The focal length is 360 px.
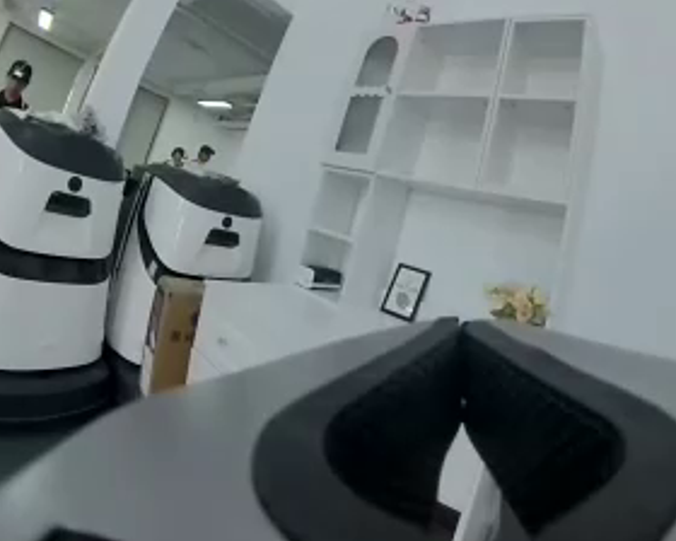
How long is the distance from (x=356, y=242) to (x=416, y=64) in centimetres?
74.8

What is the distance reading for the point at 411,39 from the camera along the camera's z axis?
1.219 m

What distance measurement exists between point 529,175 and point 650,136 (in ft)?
1.491

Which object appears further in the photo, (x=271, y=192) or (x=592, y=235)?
(x=271, y=192)

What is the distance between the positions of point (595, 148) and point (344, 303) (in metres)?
1.058

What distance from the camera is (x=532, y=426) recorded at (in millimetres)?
82

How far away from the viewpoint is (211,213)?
165.6 cm

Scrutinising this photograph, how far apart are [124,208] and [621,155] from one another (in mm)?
2116

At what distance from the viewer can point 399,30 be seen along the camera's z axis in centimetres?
126.6

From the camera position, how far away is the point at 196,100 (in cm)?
639.0

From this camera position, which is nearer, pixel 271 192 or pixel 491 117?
pixel 491 117

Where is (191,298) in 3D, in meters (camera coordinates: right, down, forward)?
(-0.536, 0.116, 1.438)

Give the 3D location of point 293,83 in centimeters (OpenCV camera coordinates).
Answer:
(-33.1, -112.2, 212.6)

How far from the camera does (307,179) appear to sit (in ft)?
6.287

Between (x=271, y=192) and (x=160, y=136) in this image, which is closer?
(x=271, y=192)

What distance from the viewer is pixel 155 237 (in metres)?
1.641

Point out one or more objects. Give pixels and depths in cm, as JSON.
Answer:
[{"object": "shelf", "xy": [471, 117], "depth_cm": 124.6}]

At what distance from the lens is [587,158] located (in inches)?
37.24
